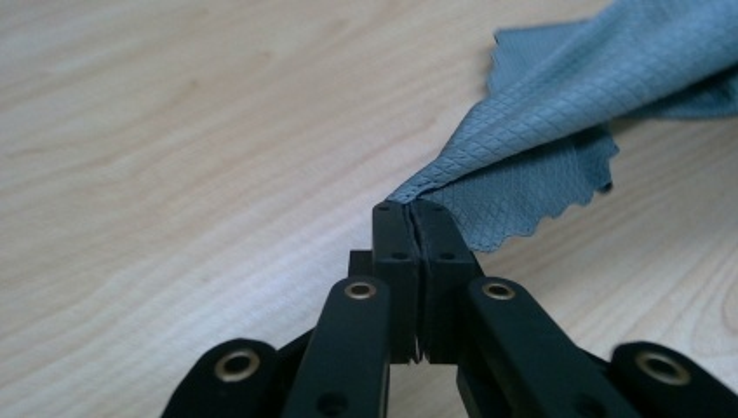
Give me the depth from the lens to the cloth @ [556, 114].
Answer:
Roughly 13.6 cm from the viewpoint.
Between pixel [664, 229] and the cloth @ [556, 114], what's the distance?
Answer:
6.2 cm or so.
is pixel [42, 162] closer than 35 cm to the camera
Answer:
yes
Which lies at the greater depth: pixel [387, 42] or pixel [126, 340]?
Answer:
Pixel [387, 42] lies farther out.
